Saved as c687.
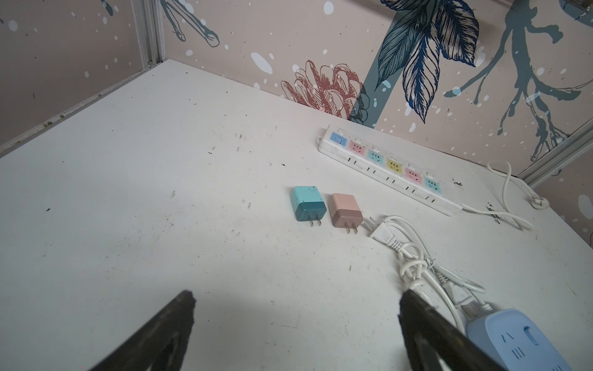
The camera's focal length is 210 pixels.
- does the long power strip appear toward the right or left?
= right
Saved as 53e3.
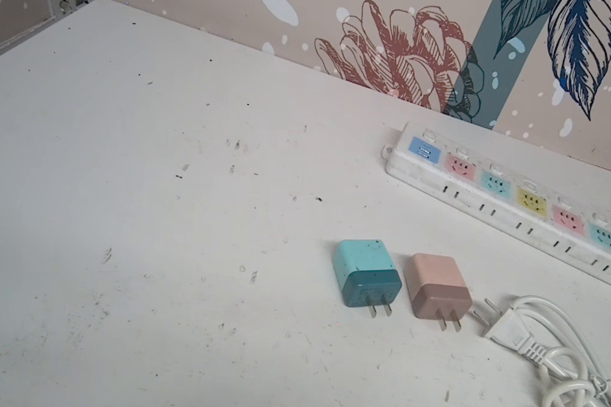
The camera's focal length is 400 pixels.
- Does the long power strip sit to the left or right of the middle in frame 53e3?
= right
